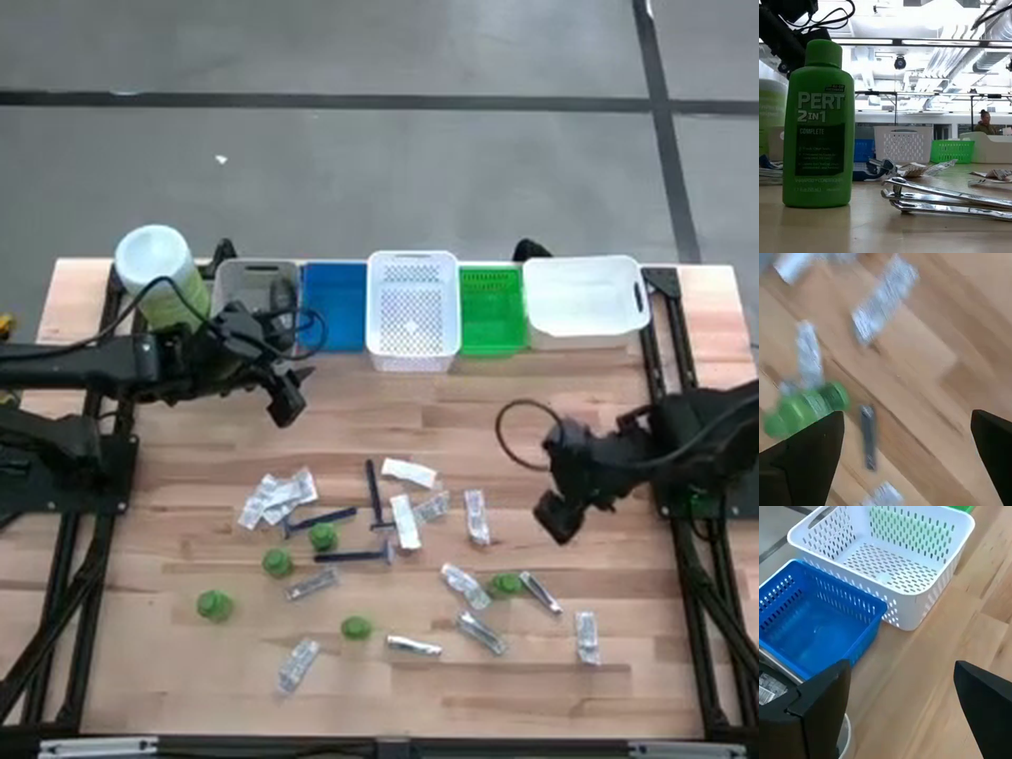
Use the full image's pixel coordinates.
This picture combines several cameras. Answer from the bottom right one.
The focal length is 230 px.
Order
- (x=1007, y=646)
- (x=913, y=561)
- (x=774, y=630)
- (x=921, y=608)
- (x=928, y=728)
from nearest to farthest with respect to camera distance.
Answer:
1. (x=928, y=728)
2. (x=921, y=608)
3. (x=1007, y=646)
4. (x=774, y=630)
5. (x=913, y=561)

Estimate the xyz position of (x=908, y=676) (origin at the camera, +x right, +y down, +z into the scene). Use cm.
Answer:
(2.6, 5.1, 26.4)

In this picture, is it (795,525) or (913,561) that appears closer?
(795,525)

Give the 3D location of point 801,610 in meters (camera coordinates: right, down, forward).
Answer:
(-0.119, -0.031, 0.319)

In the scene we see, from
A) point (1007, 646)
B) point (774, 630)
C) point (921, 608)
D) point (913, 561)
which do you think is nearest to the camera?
point (921, 608)

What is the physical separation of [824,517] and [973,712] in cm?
31.5

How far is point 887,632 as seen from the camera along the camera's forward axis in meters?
0.30

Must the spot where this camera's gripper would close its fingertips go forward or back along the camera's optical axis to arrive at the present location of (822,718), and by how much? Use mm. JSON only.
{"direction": "back", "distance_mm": 38}

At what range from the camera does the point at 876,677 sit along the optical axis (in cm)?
26.6

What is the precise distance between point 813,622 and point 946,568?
0.602ft

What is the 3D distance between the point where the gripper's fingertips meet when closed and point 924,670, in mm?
163

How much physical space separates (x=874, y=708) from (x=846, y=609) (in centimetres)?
13.2

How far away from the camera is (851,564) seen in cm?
36.3

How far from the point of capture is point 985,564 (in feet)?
1.13

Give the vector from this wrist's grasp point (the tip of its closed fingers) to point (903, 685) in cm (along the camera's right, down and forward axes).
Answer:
(1.2, 4.0, 14.9)

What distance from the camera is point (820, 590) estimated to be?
309 mm

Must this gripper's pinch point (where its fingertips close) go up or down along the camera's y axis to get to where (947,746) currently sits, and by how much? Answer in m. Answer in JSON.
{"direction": "down", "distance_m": 0.093}

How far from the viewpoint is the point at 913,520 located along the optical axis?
0.32 meters

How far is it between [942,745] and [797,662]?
0.623ft

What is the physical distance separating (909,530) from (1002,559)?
14.9cm

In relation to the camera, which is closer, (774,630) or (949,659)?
(949,659)

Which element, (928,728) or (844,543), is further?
(844,543)

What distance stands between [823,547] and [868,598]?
13.8 cm

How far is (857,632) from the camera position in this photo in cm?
29.4

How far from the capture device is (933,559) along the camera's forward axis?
0.34 metres

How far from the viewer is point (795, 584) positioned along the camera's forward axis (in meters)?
0.31

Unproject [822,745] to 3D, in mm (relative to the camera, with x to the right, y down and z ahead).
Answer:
(-20, 37, 73)
